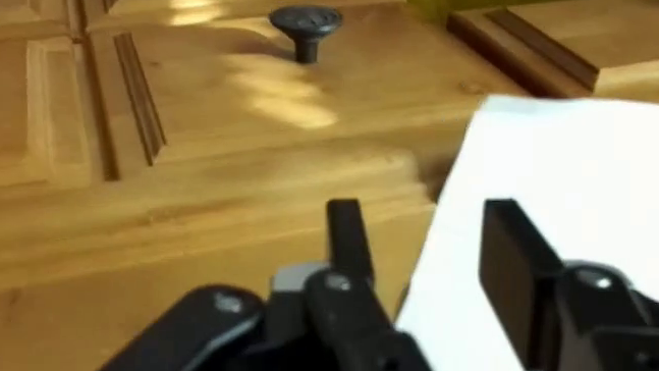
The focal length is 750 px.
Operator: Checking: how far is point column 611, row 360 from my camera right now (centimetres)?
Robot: roughly 10.1 cm
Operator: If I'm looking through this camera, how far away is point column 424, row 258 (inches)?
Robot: roughly 9.7 in
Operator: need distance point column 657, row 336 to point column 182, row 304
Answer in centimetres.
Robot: roughly 7.0 cm
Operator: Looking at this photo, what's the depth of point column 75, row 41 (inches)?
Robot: roughly 13.0 in
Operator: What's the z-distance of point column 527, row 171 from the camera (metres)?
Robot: roughly 0.239 m
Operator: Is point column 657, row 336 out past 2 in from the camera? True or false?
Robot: true
